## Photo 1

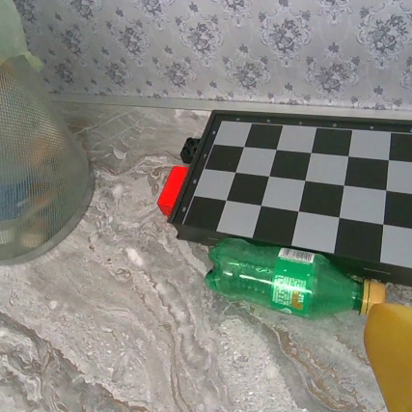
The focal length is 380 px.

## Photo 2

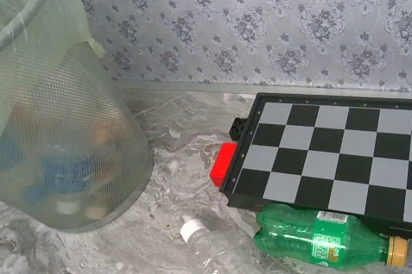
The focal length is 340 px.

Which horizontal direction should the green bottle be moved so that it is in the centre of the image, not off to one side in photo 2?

Left.

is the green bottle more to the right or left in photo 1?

Right.

